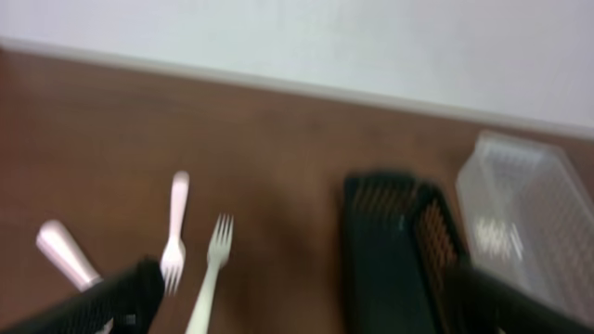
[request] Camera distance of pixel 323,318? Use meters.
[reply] It's about 0.339m away.
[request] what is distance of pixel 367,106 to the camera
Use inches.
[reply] That's 23.5in.
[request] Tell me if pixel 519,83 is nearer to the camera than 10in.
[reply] nope
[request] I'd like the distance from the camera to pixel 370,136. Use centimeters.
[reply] Estimated at 54.1cm.
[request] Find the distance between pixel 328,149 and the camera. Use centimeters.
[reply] Roughly 50.5cm.
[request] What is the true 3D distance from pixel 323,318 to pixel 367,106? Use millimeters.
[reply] I get 404mm.
